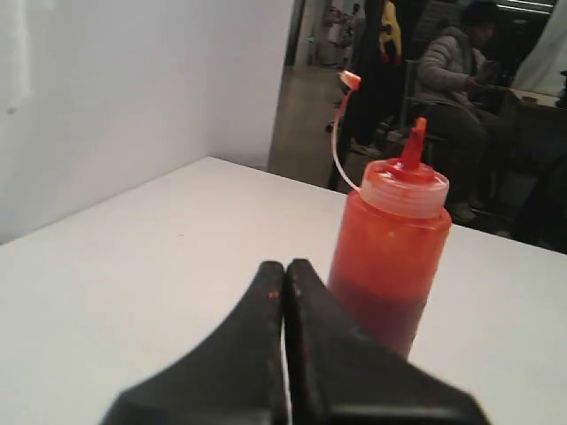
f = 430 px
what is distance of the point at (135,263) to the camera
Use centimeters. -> The camera is 46.0 cm from the point at (135,263).
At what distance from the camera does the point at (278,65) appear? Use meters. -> Around 0.762 m.
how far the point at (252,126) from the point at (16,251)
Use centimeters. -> It comes to 45.2 cm.
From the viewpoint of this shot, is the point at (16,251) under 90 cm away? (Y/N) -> Y
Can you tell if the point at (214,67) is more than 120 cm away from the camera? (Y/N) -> N
